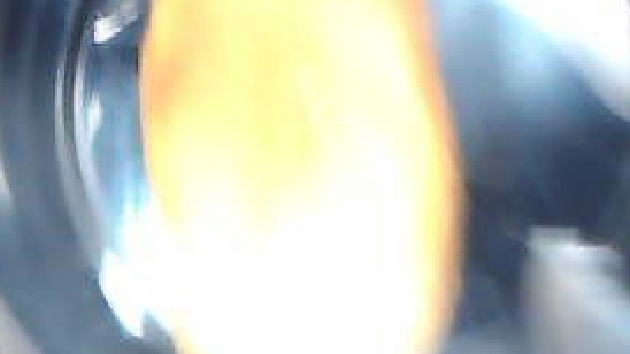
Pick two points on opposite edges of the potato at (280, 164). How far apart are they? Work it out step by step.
True span ≈ 5.1 cm
Opposite edges: (151, 182), (456, 140)
Apparent span = √((456 - 151)² + (182 - 140)²) = 308 px
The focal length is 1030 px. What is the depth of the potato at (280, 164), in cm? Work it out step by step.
Distance from the camera = focal length · true span / apparent span = 1030 · 5.1 / 308 = 17.1 cm
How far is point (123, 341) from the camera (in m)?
0.219
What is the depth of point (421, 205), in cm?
16.4
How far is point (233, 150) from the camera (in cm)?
16.6
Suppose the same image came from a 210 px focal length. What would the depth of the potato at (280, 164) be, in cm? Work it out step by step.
Distance from the camera = focal length · true span / apparent span = 210 · 5.1 / 308 = 3.5 cm
